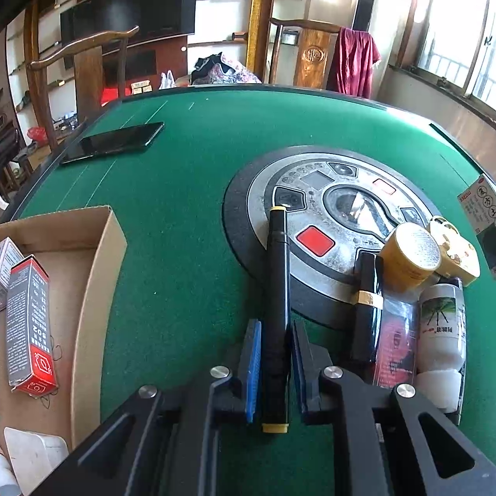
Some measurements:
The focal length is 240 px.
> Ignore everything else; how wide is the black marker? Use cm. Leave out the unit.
1.3
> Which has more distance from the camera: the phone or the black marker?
phone
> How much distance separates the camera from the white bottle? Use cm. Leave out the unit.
11.0
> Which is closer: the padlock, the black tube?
black tube
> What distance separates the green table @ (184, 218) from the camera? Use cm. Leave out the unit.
17.6
